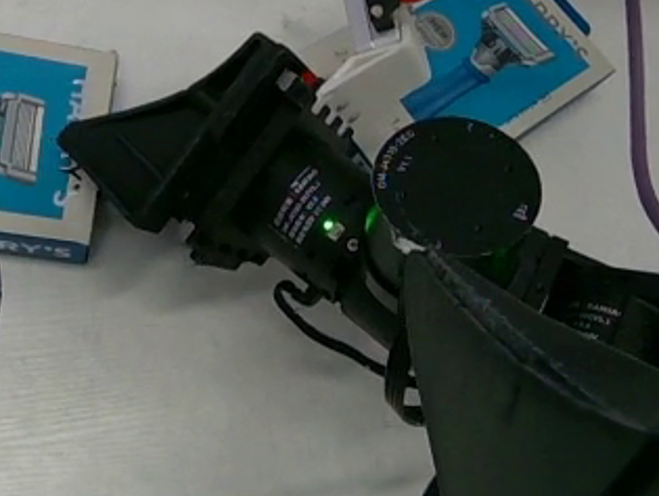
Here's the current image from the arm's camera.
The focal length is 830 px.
### Camera-wise, the spot at column 632, row 91 or the spot at column 116, row 128, which is closer?
The spot at column 116, row 128 is in front.

### What's the depth to the spot at column 647, row 252?
54.0 cm from the camera.

### Along the camera's depth axis, how much farther is the spot at column 643, row 26 than the spot at column 212, row 128?
Around 26.7 cm, I think.

